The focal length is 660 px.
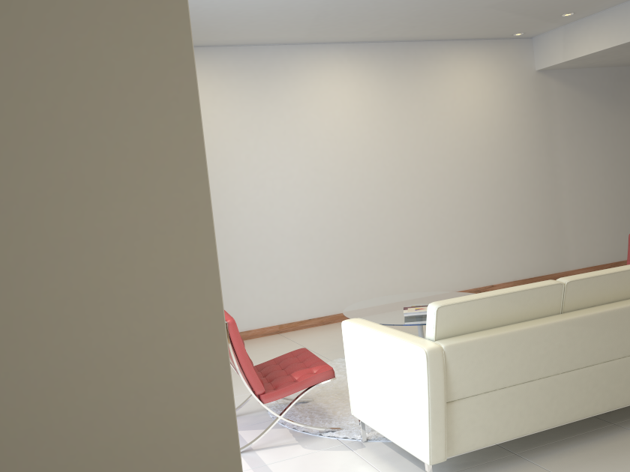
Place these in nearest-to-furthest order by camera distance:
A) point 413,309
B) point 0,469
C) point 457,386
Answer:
1. point 0,469
2. point 457,386
3. point 413,309

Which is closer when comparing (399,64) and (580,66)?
(399,64)

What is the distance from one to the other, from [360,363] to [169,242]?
281cm

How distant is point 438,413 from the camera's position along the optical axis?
3179 mm

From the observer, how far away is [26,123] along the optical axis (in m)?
1.06

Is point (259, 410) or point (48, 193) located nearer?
point (48, 193)

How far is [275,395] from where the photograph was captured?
411 centimetres

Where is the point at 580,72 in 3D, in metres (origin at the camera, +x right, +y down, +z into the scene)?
(3.57, -2.20, 8.87)

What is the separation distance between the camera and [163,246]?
1146 millimetres

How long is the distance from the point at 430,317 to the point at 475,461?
36.6 inches

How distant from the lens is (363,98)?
7697mm

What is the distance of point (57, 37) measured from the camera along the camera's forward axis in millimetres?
1073

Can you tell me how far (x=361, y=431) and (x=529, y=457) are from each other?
96 cm

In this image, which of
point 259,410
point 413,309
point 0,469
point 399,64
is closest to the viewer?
point 0,469

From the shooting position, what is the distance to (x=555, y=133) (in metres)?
8.73

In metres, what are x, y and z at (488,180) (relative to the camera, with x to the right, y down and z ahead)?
(2.19, -0.70, 8.36)

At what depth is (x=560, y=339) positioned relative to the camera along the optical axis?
3415 millimetres

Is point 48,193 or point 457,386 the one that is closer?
point 48,193

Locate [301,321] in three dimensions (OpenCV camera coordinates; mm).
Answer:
(-156, 957, 7460)

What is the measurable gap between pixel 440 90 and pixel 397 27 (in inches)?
48.3

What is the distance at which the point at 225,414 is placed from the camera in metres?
1.19

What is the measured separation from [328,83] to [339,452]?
4711mm

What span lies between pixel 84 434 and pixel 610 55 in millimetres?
8383
